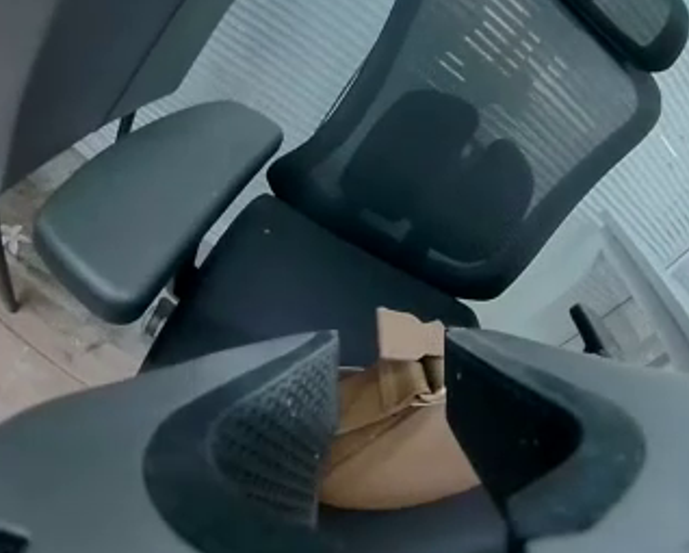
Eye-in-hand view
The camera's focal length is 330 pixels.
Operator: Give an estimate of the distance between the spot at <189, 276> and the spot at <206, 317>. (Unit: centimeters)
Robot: My estimate is 5.8 cm.
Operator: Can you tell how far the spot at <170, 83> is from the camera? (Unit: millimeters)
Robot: Depth: 486 mm.
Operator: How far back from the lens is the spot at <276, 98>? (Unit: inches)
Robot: Estimated at 24.4 in.
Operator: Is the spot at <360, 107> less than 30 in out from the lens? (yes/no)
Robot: Yes.
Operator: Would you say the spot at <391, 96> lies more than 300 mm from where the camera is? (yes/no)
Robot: Yes.
